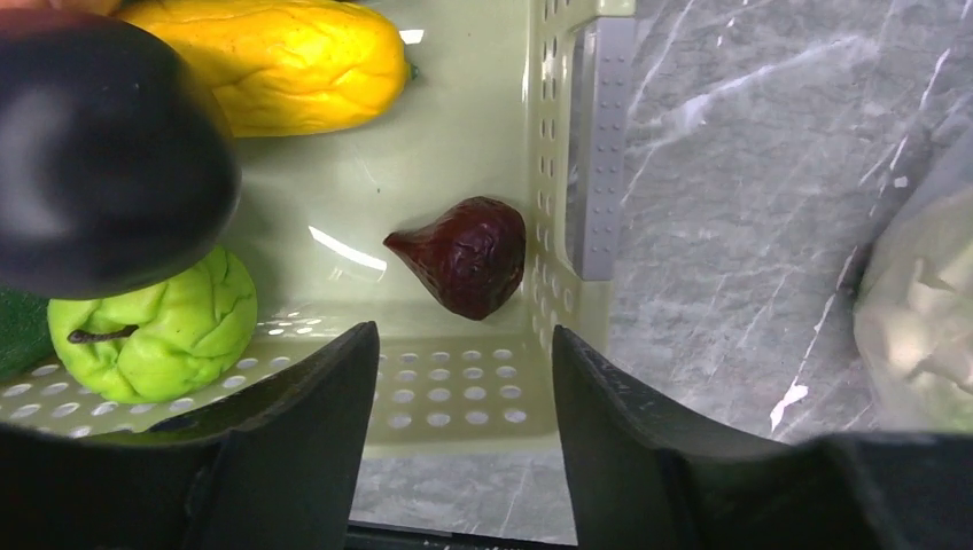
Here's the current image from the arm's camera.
Give the horizontal offset in the image from the fingertips to the yellow fruit.
a. right by 5.7 centimetres b. left by 5.7 centimetres

b.

Which way is the dark purple eggplant at pixel (119, 171), left or right of the gripper jaws?
a. right b. left

b.

Going 6 centimetres along the direction the fingers point: short of the light green basket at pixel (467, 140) still?
a. No b. Yes

b.

Ignoring left-right and up-down, how far ahead of the fingers along the tool axis is the yellow fruit?
a. 7.8 centimetres b. 1.6 centimetres c. 3.5 centimetres

a.

